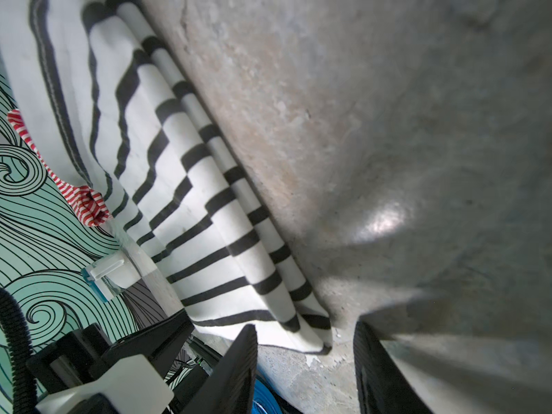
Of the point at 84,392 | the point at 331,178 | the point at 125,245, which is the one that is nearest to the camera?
the point at 331,178

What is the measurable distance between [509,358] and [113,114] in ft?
0.499

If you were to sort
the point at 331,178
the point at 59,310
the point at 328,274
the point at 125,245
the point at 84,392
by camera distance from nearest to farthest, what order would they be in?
the point at 331,178 < the point at 328,274 < the point at 84,392 < the point at 125,245 < the point at 59,310

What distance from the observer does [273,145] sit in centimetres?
7.8

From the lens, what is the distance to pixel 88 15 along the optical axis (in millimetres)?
84

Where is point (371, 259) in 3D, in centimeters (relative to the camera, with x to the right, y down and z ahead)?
(3.1, 1.6, 7.2)

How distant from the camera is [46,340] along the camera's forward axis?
0.583m

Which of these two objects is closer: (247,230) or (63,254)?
(247,230)

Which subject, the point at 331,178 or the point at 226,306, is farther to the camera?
the point at 226,306

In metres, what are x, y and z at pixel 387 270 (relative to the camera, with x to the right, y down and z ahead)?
(0.035, 0.019, 0.069)

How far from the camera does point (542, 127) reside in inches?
1.29

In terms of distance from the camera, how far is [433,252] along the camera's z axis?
0.056 m

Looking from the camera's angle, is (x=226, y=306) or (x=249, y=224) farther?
(x=226, y=306)

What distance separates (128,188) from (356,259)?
0.130m

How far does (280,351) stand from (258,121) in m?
0.158

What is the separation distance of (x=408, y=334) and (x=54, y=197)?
2.626 feet

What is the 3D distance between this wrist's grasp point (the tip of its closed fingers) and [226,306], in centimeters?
5.3

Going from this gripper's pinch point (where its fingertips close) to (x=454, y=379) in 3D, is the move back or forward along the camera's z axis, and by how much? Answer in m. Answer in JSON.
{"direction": "back", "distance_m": 0.025}

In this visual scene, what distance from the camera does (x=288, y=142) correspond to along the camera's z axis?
74 mm

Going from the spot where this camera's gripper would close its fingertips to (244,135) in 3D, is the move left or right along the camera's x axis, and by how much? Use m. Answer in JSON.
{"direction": "left", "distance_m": 0.022}

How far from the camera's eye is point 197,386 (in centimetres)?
40.5

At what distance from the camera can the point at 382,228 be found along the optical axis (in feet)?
0.209

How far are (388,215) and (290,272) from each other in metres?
0.052

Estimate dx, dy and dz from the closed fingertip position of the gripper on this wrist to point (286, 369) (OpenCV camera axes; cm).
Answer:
(-0.2, 6.9, 8.8)

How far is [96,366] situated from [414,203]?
226 millimetres

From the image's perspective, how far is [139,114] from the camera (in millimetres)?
93

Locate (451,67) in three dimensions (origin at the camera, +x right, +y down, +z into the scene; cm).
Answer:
(3.2, -2.4, 3.8)
